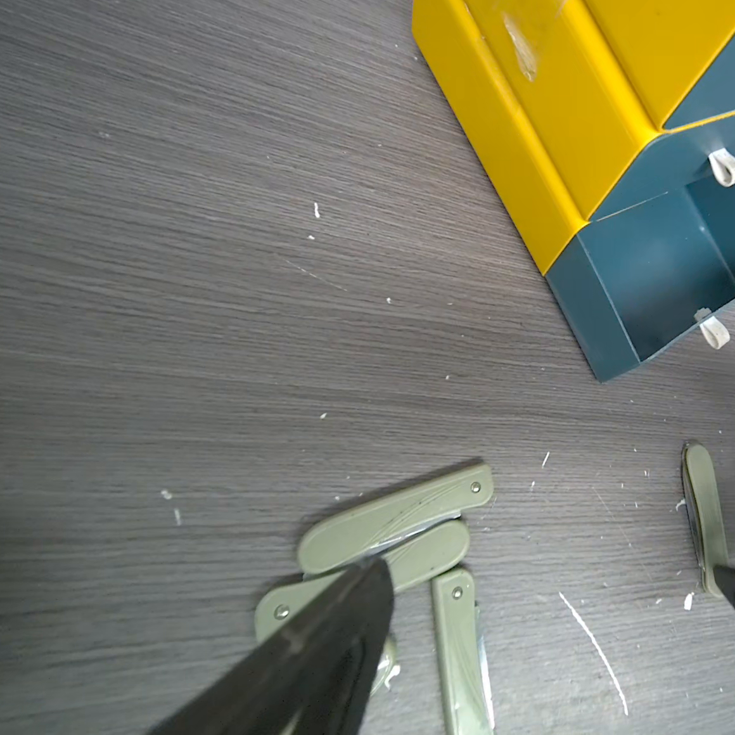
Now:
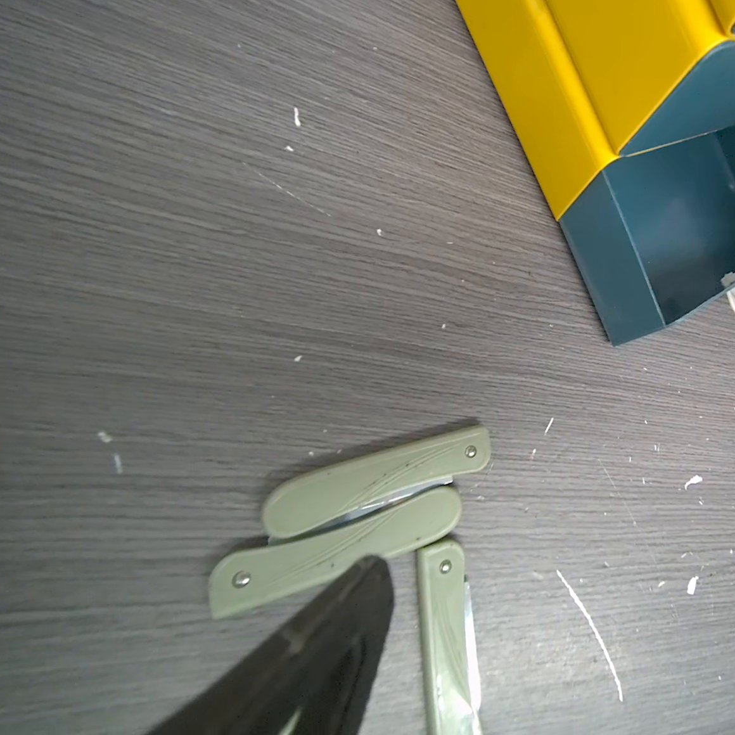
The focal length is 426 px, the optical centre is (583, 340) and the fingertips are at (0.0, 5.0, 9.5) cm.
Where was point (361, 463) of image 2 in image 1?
[380, 503]
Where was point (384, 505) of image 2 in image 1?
[401, 540]
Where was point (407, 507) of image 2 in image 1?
[421, 540]
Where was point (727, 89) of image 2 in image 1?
[677, 158]
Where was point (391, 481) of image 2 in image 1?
[407, 518]
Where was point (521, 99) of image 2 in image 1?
[505, 176]
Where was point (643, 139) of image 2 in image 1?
[607, 207]
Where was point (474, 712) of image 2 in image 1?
[489, 728]
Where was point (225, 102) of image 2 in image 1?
[258, 205]
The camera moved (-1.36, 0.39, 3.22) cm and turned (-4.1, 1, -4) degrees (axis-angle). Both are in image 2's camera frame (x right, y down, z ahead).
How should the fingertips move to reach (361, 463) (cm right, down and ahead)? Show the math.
Same point in image 1: (380, 503)
Lens distortion: small
With the camera's turn undone = (380, 503) rotated by (4.1, -1, 4) degrees = (366, 456)
Parallax in y = 456 − 463 = -7 px, too small to triangulate
Depth ≈ 19.9 cm
Right of the camera ≈ -10.4 cm
Down from the camera ≈ 5.4 cm
Offset = (right, down, depth) − fingertips = (-10.4, 5.4, 19.9) − (0.0, 5.0, 9.5) = (-10.4, 0.4, 10.4) cm
Between the fingers? no
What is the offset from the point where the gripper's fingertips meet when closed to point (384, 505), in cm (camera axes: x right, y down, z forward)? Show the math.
Same point in image 1: (401, 540)
Lens distortion: small, but non-square pixels can throw off triangulation
Depth ≈ 20.2 cm
Right of the camera ≈ -9.5 cm
Down from the camera ≈ 7.3 cm
Offset = (right, down, depth) − fingertips = (-9.5, 7.3, 20.2) − (0.0, 5.0, 9.5) = (-9.5, 2.3, 10.7) cm
Between the fingers? no
